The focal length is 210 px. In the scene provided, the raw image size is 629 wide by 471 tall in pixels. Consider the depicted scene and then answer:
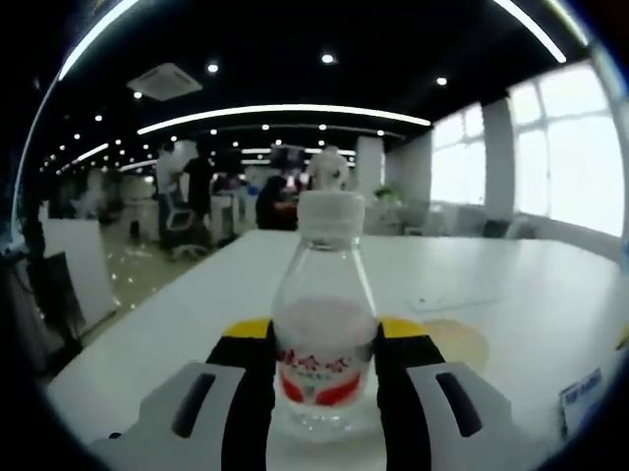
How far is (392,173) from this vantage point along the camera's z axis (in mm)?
5999

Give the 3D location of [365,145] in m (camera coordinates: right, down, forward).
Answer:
(1.124, -2.257, 5.229)

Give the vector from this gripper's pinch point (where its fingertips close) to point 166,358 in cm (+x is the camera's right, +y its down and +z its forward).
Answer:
(-17.1, 9.3, 2.4)

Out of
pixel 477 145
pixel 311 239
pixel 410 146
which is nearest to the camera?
pixel 311 239

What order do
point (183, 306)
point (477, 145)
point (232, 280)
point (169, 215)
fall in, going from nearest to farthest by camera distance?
point (183, 306), point (232, 280), point (169, 215), point (477, 145)

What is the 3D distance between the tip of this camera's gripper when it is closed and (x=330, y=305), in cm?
4.6

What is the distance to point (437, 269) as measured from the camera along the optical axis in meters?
0.48

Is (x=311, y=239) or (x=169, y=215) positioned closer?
(x=311, y=239)

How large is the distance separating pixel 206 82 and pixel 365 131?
4105mm

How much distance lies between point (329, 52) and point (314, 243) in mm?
3084

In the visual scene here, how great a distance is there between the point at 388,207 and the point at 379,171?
8.569 ft

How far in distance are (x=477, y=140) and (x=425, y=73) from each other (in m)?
1.34

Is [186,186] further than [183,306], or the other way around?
[186,186]

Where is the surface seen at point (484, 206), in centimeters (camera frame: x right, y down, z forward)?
(240.1, -34.5, 243.4)

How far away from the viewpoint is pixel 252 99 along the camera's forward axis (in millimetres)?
3250

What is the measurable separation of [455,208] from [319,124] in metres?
3.68

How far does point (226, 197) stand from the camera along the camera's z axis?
10.236ft

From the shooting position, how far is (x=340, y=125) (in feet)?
15.21

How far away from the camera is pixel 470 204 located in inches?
109.07

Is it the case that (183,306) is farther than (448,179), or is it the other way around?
(448,179)

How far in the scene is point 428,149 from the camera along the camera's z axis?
4.02 meters

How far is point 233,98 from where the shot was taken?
3083 mm

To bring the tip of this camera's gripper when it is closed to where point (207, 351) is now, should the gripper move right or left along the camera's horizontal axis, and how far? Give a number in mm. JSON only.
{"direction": "left", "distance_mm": 129}

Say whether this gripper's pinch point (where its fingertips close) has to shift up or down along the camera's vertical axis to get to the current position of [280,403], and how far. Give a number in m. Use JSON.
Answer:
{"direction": "down", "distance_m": 0.101}

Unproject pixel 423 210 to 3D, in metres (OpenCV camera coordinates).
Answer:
(1.393, -0.268, 2.679)

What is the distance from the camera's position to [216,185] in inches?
118.00

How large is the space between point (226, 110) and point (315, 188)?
2.62m
